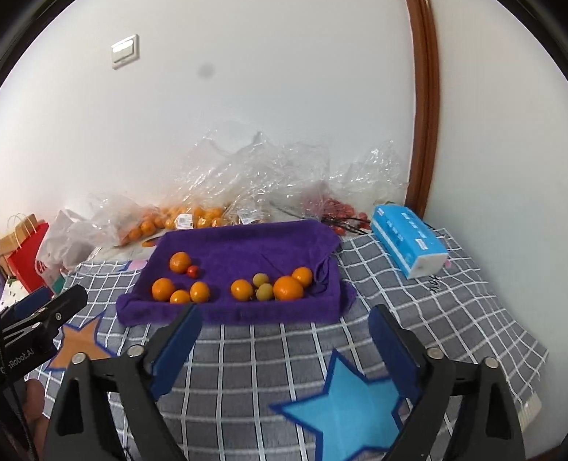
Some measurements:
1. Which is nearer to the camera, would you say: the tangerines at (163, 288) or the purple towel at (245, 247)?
The tangerines.
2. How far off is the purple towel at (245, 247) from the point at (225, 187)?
162 millimetres.
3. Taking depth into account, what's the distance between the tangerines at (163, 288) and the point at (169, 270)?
77 millimetres.
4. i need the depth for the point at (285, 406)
190 millimetres.
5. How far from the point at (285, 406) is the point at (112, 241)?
525 millimetres.
